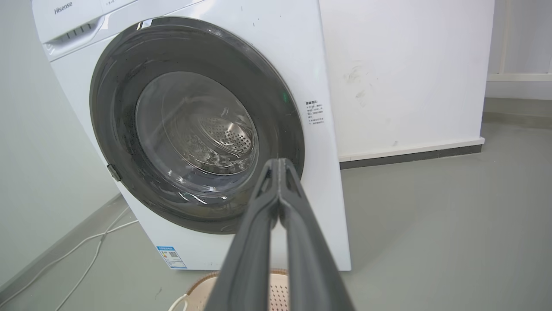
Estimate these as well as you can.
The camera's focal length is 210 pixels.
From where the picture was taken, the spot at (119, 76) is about 0.415 m away.
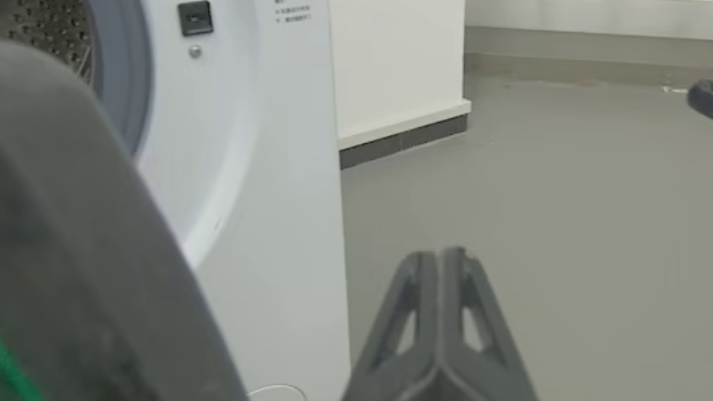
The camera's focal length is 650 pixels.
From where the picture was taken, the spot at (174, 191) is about 0.510 m away.
